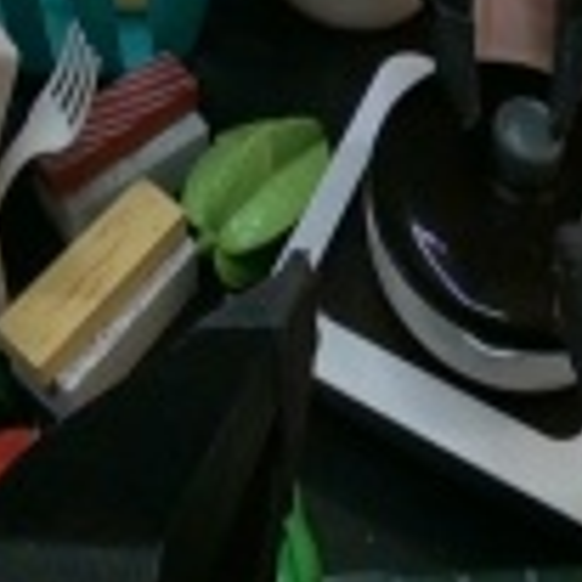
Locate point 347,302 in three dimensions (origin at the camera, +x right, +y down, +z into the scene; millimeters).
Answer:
(22, 3, 337)

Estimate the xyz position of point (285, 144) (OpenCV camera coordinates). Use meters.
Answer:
(-0.002, -0.047, 0.373)

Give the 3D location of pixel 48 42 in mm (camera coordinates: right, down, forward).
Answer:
(-110, -86, 412)

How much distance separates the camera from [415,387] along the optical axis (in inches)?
12.54

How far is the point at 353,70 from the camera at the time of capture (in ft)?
1.480

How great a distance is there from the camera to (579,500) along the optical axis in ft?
0.975

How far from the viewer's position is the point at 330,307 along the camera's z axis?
1.104 feet

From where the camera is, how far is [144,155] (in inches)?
15.21

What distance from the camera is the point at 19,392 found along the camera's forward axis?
0.331 metres

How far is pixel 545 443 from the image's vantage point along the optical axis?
0.307m

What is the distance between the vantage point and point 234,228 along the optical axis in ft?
1.173

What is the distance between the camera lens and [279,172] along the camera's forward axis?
371 mm

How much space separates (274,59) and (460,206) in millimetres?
171
